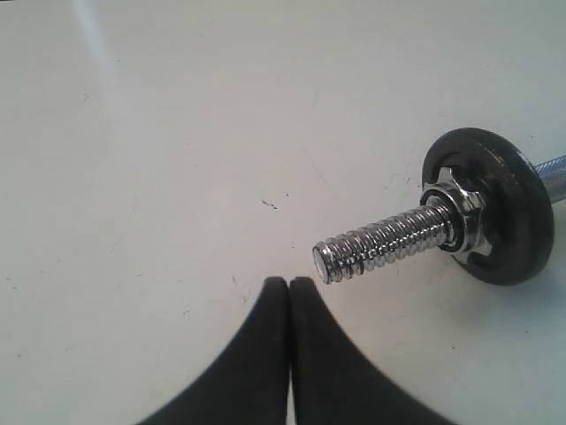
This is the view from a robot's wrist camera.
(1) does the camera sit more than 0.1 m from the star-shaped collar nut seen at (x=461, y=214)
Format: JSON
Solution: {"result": true}
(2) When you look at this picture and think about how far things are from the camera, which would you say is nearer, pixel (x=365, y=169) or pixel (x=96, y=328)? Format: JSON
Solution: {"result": "pixel (x=96, y=328)"}
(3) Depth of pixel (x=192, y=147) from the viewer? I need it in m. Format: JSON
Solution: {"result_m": 0.377}
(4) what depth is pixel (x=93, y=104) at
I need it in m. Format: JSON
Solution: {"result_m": 0.435}
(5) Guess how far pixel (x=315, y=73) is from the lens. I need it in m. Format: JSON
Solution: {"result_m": 0.455}
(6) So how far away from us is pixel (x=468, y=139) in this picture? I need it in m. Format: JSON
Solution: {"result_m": 0.236}
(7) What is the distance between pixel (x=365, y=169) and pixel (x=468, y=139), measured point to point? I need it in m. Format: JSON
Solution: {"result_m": 0.113}
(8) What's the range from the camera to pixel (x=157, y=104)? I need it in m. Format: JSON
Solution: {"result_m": 0.430}
